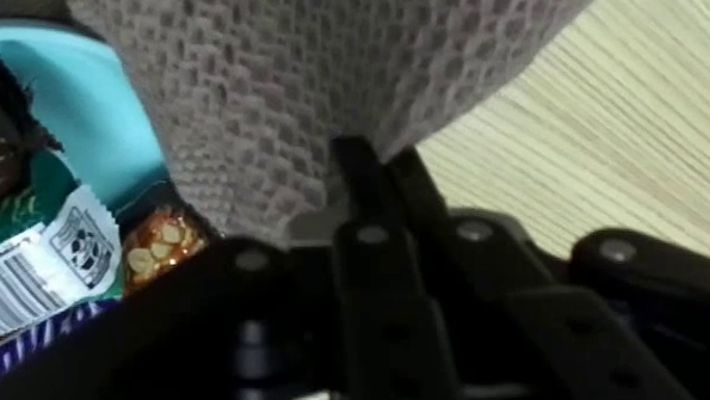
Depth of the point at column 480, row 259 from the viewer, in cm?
around 12.3 cm
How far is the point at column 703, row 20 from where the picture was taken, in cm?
around 33.7 cm
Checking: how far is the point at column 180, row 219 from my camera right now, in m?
around 0.269 m
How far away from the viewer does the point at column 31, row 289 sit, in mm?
around 240 mm
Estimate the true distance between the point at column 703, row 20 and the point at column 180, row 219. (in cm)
around 20.5 cm
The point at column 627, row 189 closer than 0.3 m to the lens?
no
